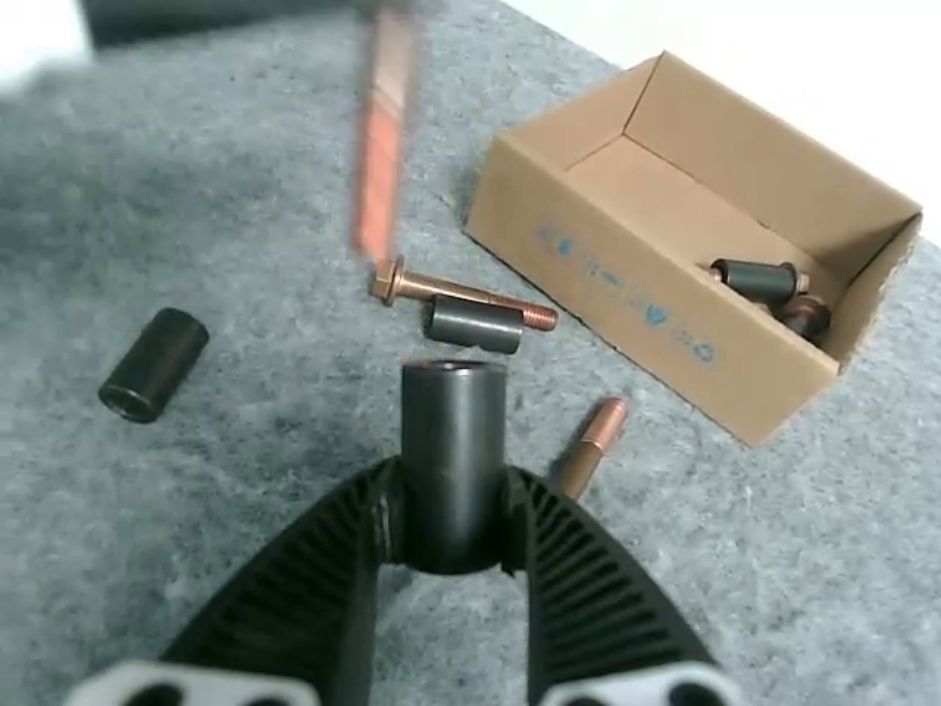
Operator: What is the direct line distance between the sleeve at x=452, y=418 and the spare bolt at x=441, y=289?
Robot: Approximately 15.0 cm.
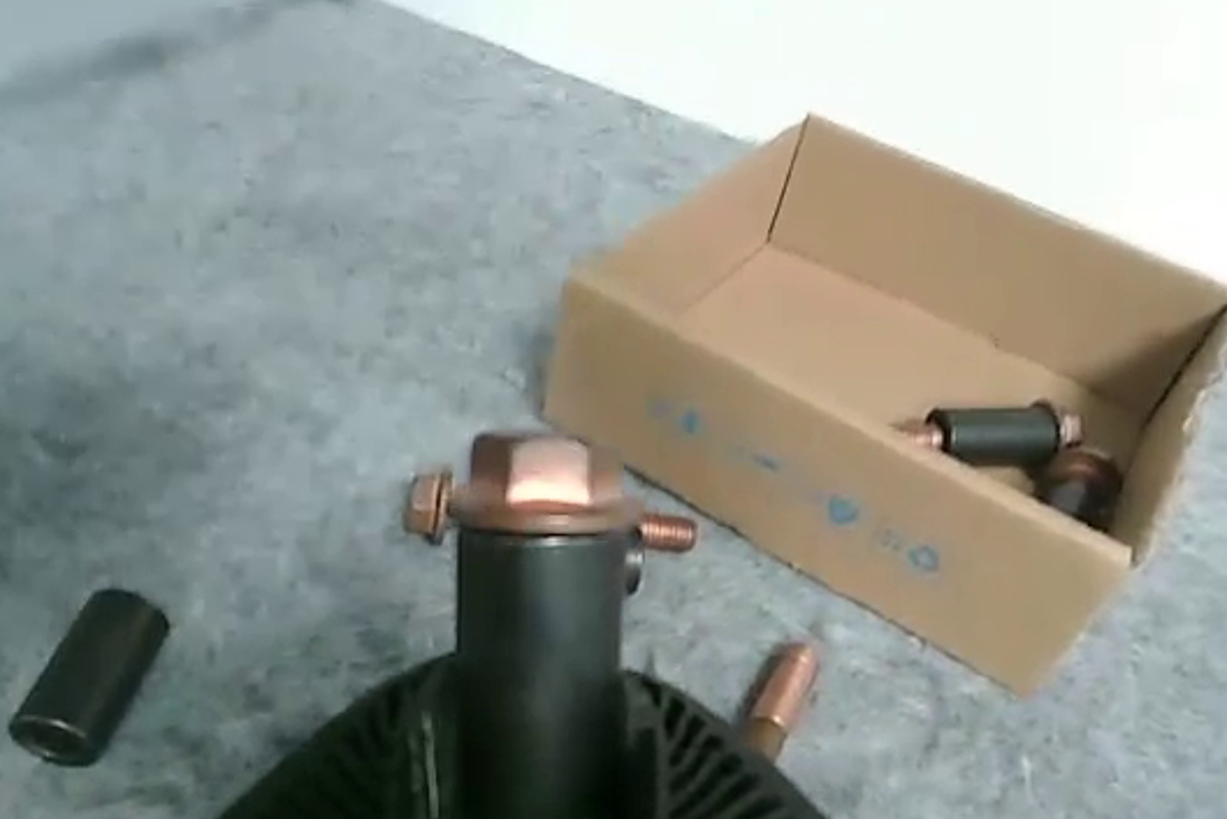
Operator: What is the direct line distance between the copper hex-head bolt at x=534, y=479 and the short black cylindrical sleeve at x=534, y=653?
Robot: Approximately 1.8 cm.
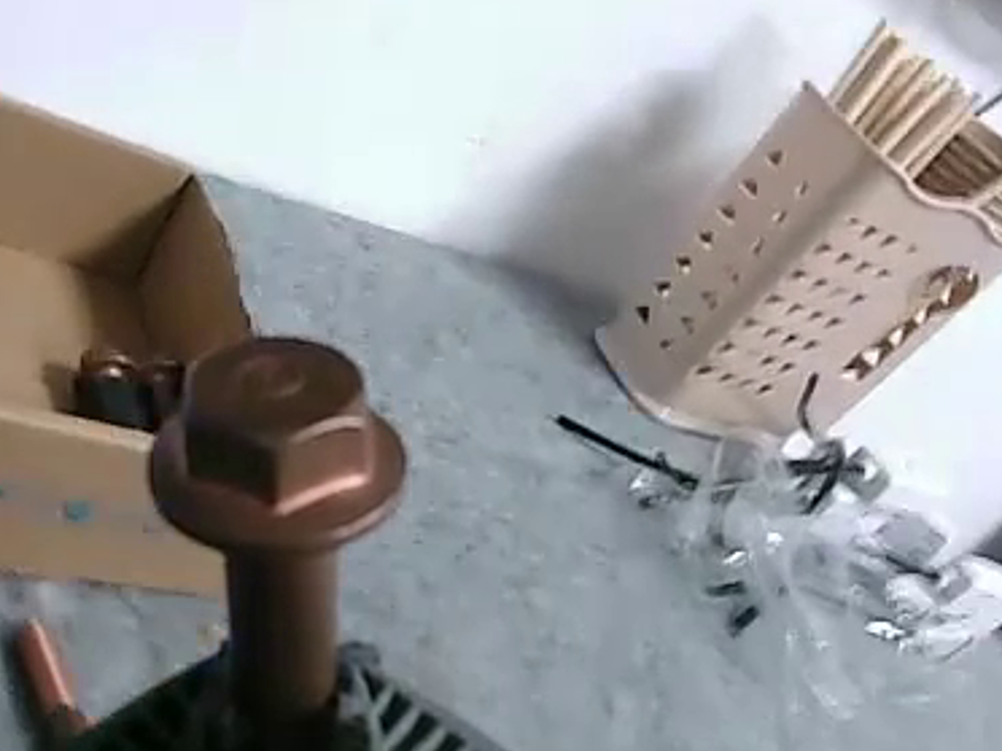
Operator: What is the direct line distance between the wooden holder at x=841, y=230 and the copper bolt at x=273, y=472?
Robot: Approximately 52.0 cm.
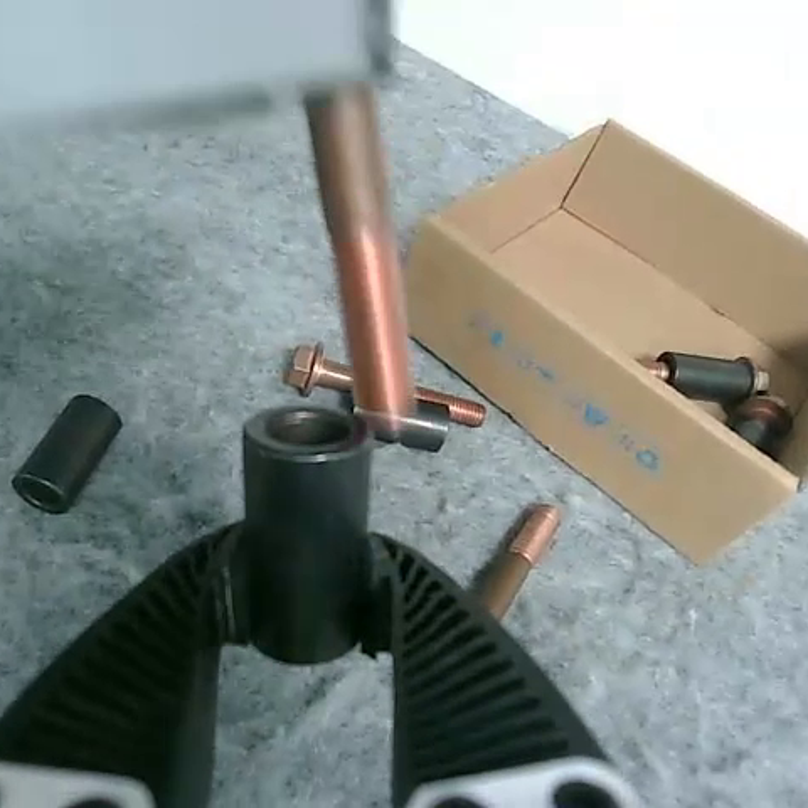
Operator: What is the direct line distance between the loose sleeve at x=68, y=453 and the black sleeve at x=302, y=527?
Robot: Approximately 13.9 cm.
